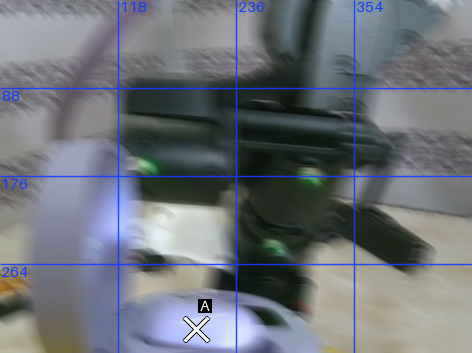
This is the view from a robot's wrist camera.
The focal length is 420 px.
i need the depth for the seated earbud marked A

The depth is 6.8 centimeters.

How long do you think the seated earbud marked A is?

2.0 centimeters, roughly.

